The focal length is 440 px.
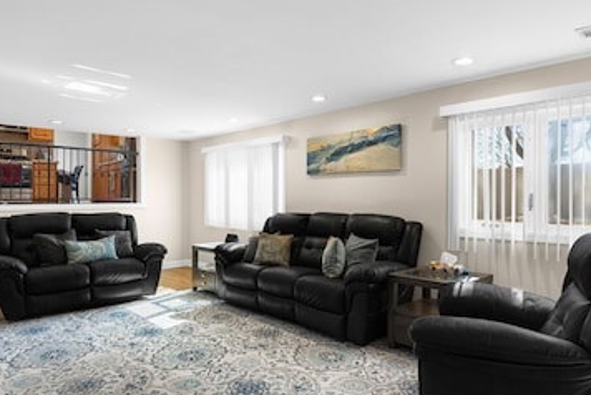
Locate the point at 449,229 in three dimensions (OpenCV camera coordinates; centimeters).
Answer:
(139, 29, 394)

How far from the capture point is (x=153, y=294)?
528 cm

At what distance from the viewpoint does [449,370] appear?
1986 millimetres

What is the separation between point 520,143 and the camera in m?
3.51

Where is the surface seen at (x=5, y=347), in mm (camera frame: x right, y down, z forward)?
(-2348, 1220, 3519)

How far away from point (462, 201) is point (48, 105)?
4367mm

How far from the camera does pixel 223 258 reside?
4.95 m

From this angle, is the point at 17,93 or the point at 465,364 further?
the point at 17,93

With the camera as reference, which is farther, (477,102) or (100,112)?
(100,112)

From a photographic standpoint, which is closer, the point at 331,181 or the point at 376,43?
the point at 376,43

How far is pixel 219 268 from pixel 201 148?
9.39 ft

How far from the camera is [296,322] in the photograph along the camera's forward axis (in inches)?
163

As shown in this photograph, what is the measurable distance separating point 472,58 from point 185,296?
399 centimetres

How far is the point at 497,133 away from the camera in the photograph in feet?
12.0

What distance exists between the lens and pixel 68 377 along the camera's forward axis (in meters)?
2.95

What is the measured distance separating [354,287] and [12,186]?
273 inches

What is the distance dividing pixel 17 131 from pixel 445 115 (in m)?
8.71

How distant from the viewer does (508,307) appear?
8.28ft

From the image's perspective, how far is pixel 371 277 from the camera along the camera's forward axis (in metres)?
3.54

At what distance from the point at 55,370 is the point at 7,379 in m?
0.28

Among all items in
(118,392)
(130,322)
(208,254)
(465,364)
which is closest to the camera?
(465,364)

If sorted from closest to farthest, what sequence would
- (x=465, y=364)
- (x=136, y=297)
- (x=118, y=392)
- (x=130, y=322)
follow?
(x=465, y=364)
(x=118, y=392)
(x=130, y=322)
(x=136, y=297)

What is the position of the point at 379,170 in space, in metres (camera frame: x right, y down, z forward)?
(0.88, -0.29, 4.60)
